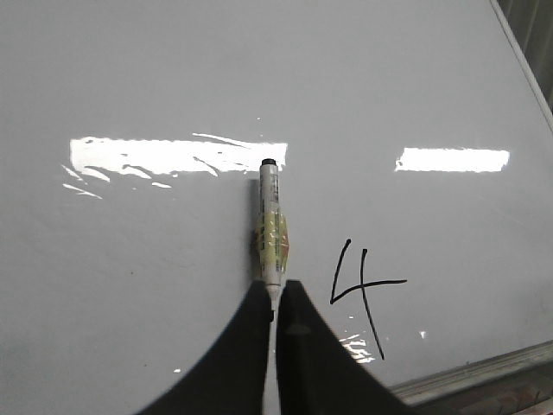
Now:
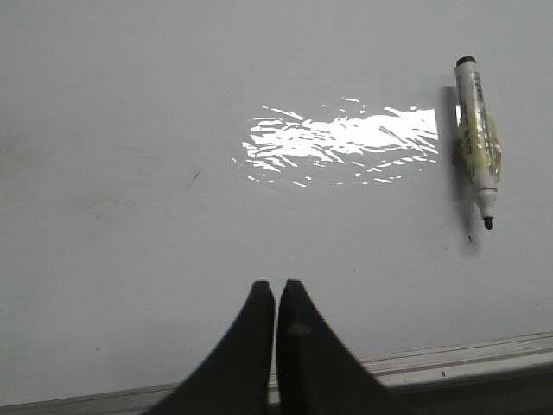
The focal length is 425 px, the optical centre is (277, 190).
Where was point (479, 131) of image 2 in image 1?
[272, 231]
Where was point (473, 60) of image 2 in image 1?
[274, 163]
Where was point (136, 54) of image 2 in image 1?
out of view
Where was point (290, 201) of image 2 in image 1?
[86, 291]
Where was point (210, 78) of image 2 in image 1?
[6, 144]
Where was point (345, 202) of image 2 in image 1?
[145, 292]
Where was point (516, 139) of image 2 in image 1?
[302, 233]
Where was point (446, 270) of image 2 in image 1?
hidden
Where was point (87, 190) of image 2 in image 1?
out of view
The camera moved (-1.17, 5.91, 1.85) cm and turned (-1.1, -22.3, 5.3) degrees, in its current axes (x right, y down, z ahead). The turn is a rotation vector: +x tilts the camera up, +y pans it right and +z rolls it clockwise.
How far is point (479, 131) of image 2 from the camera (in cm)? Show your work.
In image 1: (272, 231)
Lens distortion: small
Without the rotation = (272, 231) rotated by (1.1, 22.3, -5.3) degrees = (449, 218)
Shift in y = 218 - 131 = 87 px
Pixels from centre = 218 - 190 = 28 px
Depth = (focal length * move down - pixels from centre * move ahead) / shift = (425 * 5.91 - 28 * 1.85) / 87 = (2511.75 - 51.8) / 87 = 2459.95 / 87 = 28.3 cm
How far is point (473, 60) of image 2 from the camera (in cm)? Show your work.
In image 1: (274, 163)
Lens distortion: small
Without the rotation = (274, 163) rotated by (1.1, 22.3, -5.3) degrees = (444, 145)
Shift in y = 145 - 60 = 85 px
Pixels from centre = 145 - 190 = -45 px
Depth = (focal length * move down - pixels from centre * move ahead) / shift = (425 * 5.91 - (-45) * 1.85) / 85 = (2511.75 - (-83.25)) / 85 = 2595 / 85 = 30.5 cm
